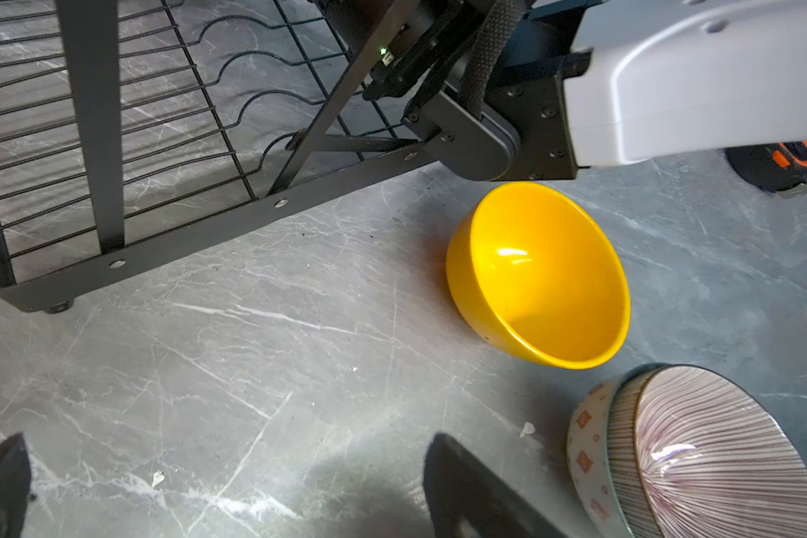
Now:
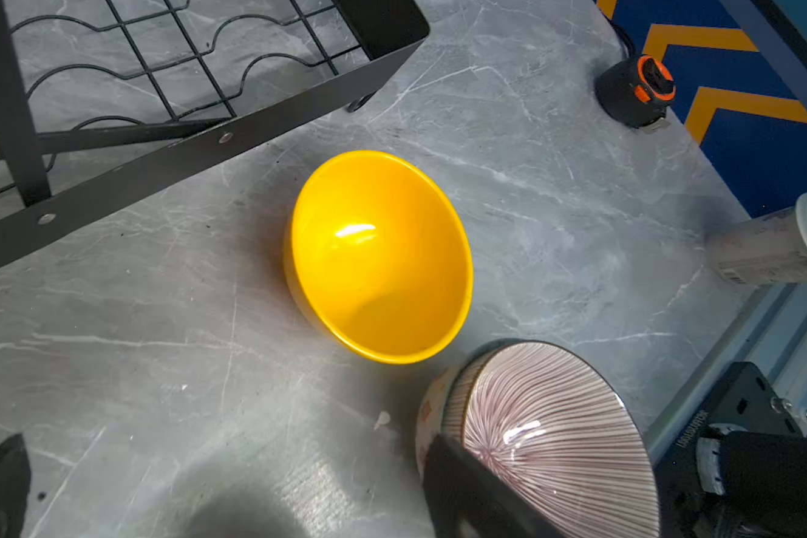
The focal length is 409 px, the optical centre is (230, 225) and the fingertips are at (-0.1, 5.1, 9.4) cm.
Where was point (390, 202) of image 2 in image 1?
[549, 230]
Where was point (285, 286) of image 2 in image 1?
[444, 293]
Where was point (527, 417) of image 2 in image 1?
[680, 444]
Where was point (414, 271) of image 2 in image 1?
[564, 294]
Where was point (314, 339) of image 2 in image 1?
[464, 346]
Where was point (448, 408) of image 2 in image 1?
[613, 415]
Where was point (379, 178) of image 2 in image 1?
[540, 207]
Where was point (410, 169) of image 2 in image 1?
[568, 202]
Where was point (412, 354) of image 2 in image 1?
[577, 362]
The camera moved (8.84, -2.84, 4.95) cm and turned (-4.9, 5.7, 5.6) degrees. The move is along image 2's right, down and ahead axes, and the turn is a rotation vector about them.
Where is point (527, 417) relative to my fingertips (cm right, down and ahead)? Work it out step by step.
Same point in image 1: (680, 444)
Lens distortion: small
Corrected for the turn = (680, 444) rotated by (4.9, -5.7, -5.6) degrees = (600, 346)
Shift in x = 600 - 527 = 73 px
Pixels from centre = 600 - 230 = 370 px
Depth = (focal length · move right - pixels from centre · move ahead) / shift = (409 · 8.84 - 370 · 4.95) / 73 = (3615.56 - 1831.5) / 73 = 1784.06 / 73 = 24.4 cm
Right of the camera ≈ 17.8 cm
Down from the camera ≈ 10.8 cm
Offset = (right, down, depth) - fingertips = (17.8, 10.8, 24.4) - (-0.1, 5.1, 9.4) = (17.9, 5.7, 15.0) cm
Between the fingers? no
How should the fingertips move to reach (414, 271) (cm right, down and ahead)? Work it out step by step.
Same point in image 1: (564, 294)
Lens distortion: small
Corrected for the turn = (564, 294) rotated by (4.9, -5.7, -5.6) degrees = (502, 227)
Shift in x = 502 - 414 = 88 px
Pixels from centre = 502 - 230 = 272 px
Depth = (focal length · move right - pixels from centre · move ahead) / shift = (409 · 8.84 - 272 · 4.95) / 88 = (3615.56 - 1346.4) / 88 = 2269.16 / 88 = 25.8 cm
Right of the camera ≈ 11.7 cm
Down from the camera ≈ 2.7 cm
Offset = (right, down, depth) - fingertips = (11.7, 2.7, 25.8) - (-0.1, 5.1, 9.4) = (11.8, -2.4, 16.4) cm
Between the fingers? no
